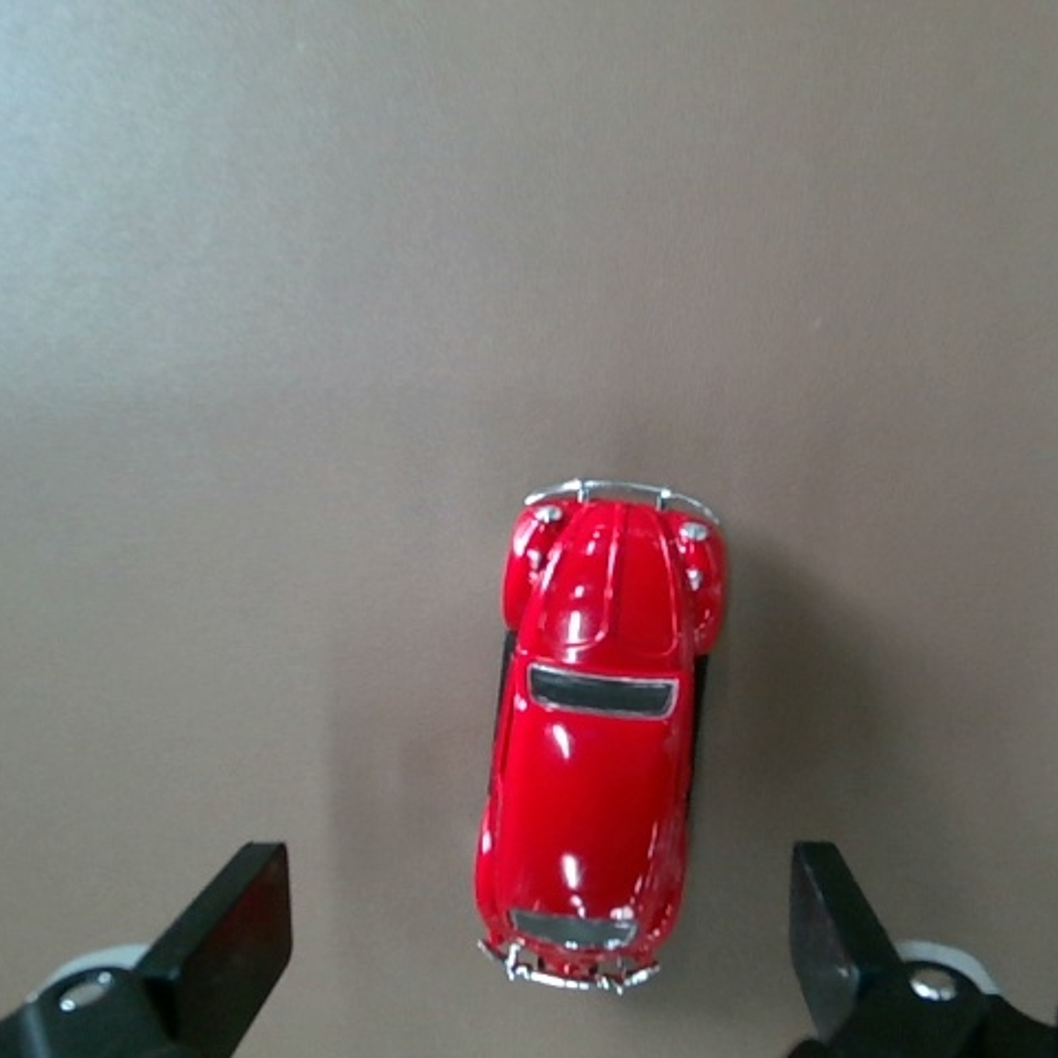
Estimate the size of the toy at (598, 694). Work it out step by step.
Real size ≈ 10.4 cm
Opposite edges: (557, 986), (629, 484)
Apparent size = sqrt((629 - 557)^2 + (986 - 484)^2) = 507 px
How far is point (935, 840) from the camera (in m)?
0.195
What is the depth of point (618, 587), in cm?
15.1
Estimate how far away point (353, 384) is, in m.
0.193
